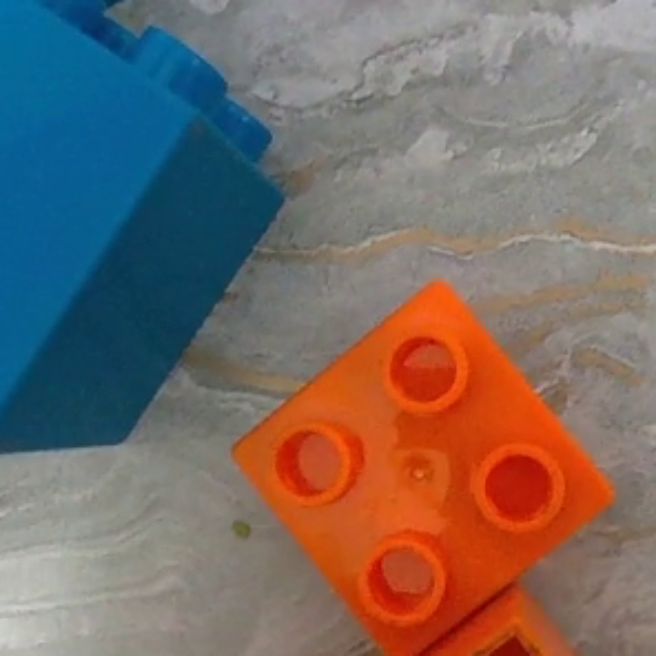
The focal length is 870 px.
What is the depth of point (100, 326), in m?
0.086
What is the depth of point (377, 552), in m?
0.093
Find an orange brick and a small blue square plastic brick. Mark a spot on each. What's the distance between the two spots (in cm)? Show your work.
Orange brick: at (415, 466), depth ≈ 9.5 cm
Small blue square plastic brick: at (23, 202), depth ≈ 7.9 cm
Difference across the image ≈ 4.4 cm
Depth difference = 9.5 − 7.9 = 1.6 cm
Total distance = √(difference across the image² + depth difference²) = √(4.4² + 1.6²) = 4.7 cm
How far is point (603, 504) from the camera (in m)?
0.095
